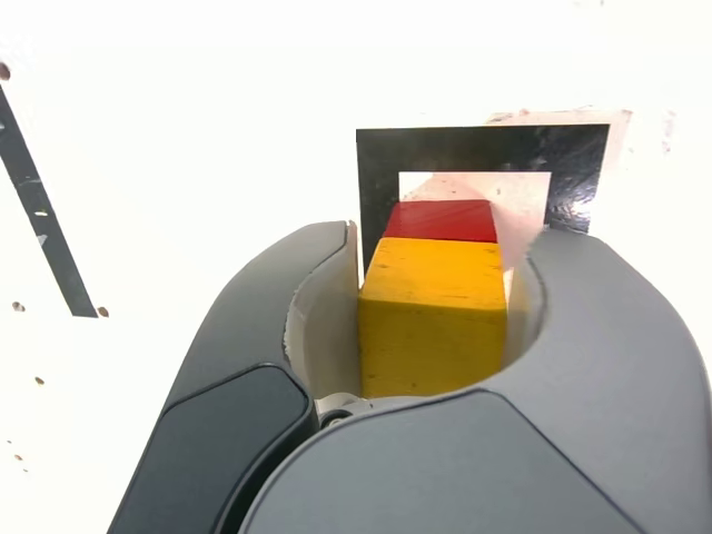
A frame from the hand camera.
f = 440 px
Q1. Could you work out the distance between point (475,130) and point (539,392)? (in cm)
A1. 13.5

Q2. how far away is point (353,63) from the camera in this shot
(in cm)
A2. 17.1

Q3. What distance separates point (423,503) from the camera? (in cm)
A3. 5.0

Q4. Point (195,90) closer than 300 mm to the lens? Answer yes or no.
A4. Yes

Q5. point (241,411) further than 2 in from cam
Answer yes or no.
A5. Yes

